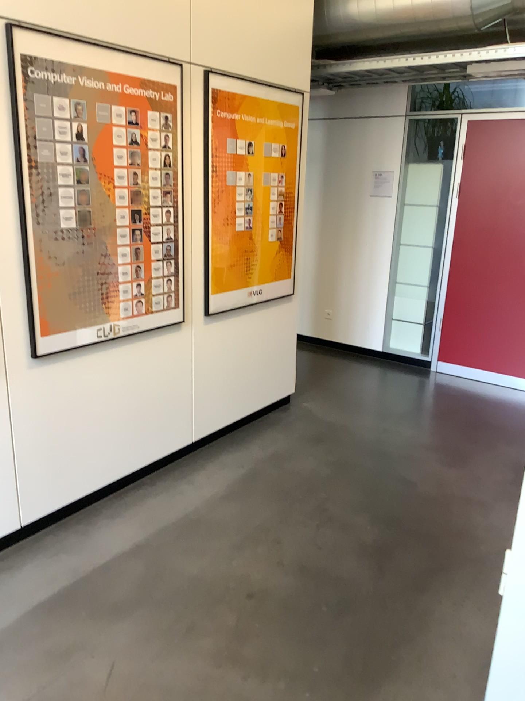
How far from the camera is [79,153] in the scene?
247 cm

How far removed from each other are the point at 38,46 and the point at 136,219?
818mm

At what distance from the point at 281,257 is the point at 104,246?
145cm

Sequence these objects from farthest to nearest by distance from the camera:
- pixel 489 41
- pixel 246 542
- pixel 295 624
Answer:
pixel 489 41 → pixel 246 542 → pixel 295 624

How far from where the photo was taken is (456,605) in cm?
231

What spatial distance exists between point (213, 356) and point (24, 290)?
1362 millimetres

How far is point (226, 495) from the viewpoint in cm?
305

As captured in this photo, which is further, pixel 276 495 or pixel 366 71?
pixel 366 71

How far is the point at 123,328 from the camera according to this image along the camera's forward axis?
286cm

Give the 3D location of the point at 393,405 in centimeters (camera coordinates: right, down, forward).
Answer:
(100, 47, 438)

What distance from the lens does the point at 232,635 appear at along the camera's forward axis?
212 centimetres

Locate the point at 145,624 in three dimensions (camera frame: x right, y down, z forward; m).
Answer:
(-0.43, 1.04, 2.15)

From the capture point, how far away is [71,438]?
9.02ft

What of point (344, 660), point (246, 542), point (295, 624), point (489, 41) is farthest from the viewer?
point (489, 41)

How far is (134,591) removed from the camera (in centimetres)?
232

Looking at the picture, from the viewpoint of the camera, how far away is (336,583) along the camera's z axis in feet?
7.91

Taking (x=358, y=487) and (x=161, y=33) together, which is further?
(x=358, y=487)

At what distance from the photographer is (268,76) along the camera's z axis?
340cm

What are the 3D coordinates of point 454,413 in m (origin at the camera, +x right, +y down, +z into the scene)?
(1.41, 0.52, 4.26)

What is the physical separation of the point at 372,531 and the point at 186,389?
130 cm

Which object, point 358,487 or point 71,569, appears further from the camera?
point 358,487

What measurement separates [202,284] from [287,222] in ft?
2.67

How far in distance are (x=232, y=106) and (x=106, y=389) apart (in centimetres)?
169
